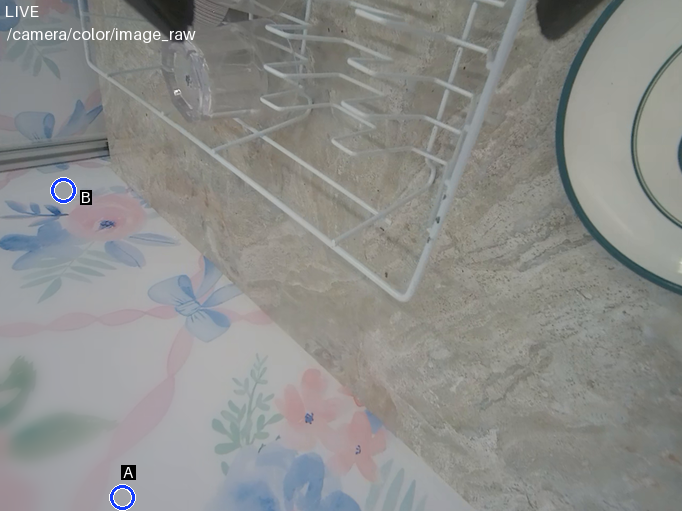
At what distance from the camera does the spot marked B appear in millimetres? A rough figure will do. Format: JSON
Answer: {"answer_mm": 715}
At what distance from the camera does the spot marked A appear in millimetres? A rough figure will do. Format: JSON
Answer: {"answer_mm": 373}
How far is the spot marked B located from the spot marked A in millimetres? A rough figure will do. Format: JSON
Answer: {"answer_mm": 579}
